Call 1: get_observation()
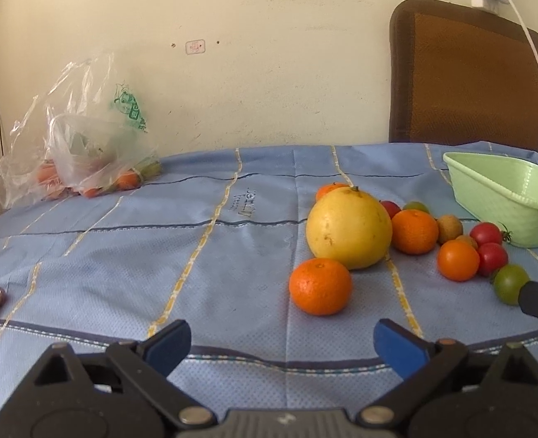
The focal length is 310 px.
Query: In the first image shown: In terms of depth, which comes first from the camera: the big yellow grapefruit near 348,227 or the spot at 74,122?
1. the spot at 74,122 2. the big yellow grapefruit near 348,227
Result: 2.
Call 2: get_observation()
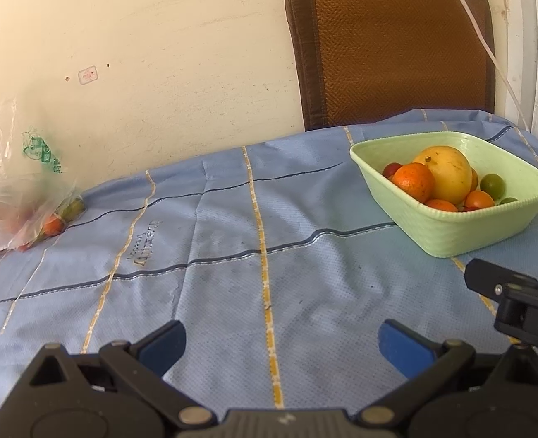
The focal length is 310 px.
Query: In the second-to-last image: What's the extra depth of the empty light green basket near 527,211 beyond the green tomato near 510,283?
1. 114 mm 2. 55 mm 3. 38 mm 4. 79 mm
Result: 3.
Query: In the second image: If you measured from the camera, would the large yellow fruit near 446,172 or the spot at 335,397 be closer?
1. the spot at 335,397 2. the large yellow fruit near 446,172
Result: 1.
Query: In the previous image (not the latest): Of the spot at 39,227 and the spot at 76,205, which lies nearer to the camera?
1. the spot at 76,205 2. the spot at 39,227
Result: 2.
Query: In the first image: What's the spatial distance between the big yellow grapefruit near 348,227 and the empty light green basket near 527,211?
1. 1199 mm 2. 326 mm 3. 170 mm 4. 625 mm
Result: 3.
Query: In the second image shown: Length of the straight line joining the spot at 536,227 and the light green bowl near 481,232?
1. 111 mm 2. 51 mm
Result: 1.
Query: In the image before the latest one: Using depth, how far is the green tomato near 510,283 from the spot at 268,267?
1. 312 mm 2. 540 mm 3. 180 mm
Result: 3.
